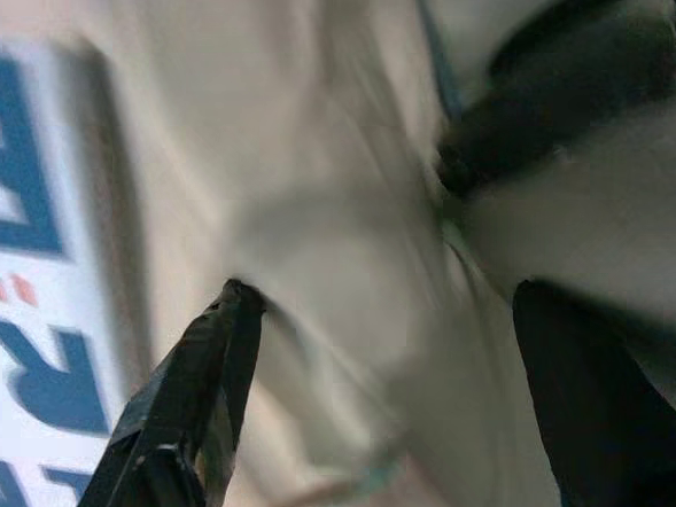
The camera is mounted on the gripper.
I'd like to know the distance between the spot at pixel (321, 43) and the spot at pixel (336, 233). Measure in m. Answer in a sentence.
I get 0.035 m.
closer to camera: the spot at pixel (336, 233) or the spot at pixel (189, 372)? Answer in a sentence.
That would be the spot at pixel (189, 372).
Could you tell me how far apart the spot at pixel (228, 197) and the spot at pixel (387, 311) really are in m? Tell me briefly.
Around 0.040 m.
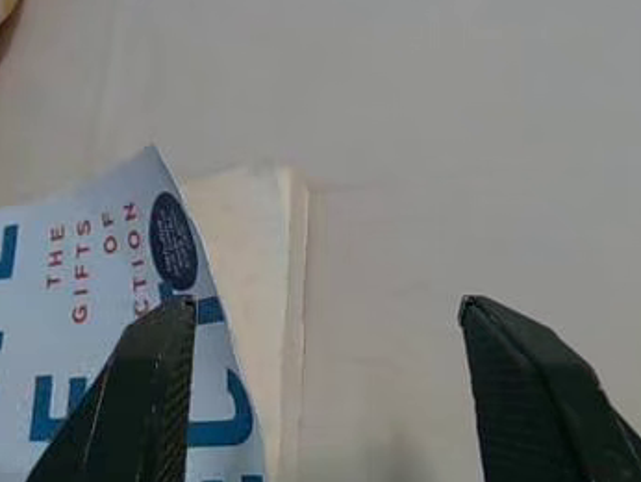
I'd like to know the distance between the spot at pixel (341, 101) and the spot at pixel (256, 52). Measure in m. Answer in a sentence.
I get 0.059 m.
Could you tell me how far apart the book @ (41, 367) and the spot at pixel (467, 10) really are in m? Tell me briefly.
Around 0.217 m.
